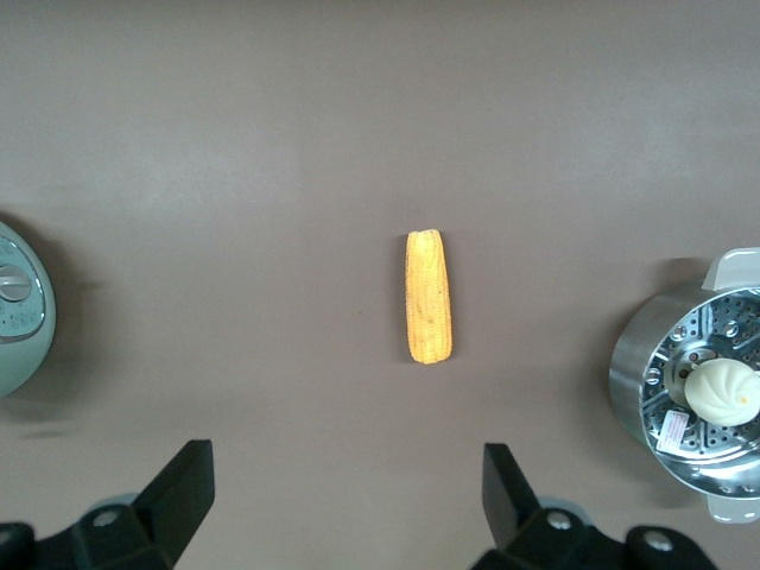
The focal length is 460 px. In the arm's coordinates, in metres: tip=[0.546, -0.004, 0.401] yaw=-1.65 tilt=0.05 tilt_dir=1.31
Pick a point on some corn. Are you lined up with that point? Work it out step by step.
Corn: at (429, 305)
Where the gripper would land: (386, 299)
Error right in the image ≈ 0.049 m
Error up in the image ≈ -0.001 m
Image right, in the arm's axes = (cos(yaw), sin(yaw)) = (cos(-1.65), sin(-1.65)) = (-0.079, -0.997)
Image up, in the arm's axes = (-sin(yaw), cos(yaw)) = (0.997, -0.079)
Move = error right × image right + error up × image up = 0.049 × (-0.079, -0.997) + (-0.001) × (0.997, -0.079) = (-0.005, -0.049) m
Goal = tip + move = (0.546, -0.004) + (-0.005, -0.049) = (0.541, -0.053) m
Distance to move = √((-0.005)² + (-0.049)²) = 0.049 m
Lined up (within 0.02 m)? 0.049 ≥ 0.02, so no
